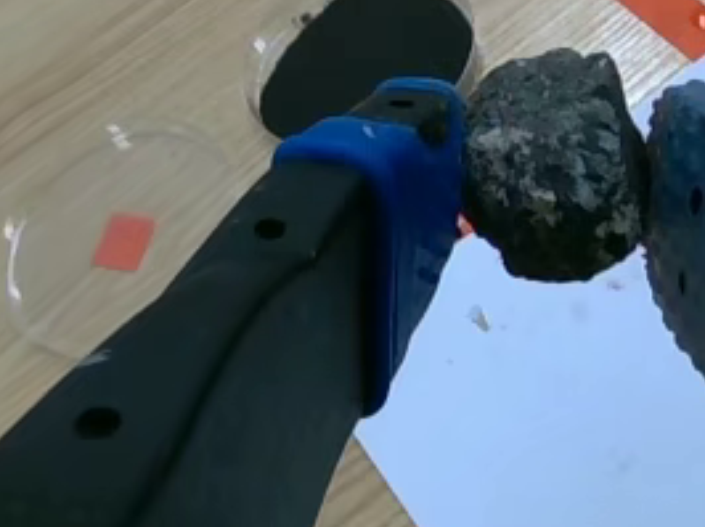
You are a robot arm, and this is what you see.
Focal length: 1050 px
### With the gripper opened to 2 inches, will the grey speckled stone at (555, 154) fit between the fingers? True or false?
true

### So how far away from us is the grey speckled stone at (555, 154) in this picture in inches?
5.1 inches or so.

